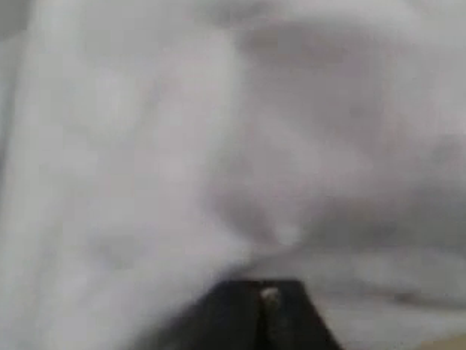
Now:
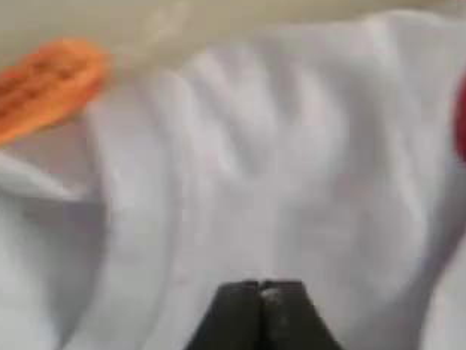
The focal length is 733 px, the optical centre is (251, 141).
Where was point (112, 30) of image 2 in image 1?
out of view
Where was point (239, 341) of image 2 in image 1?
on the gripper
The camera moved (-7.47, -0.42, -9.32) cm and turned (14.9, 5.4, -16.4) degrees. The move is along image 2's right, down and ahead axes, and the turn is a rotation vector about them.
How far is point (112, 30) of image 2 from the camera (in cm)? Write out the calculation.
Same point in image 1: out of view, so can't triangulate
Depth by eye ≈ 22.5 cm
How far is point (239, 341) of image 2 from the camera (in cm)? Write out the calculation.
Same point in image 1: it moves with the camera, so can't triangulate
Depth by eye ≈ 9.4 cm
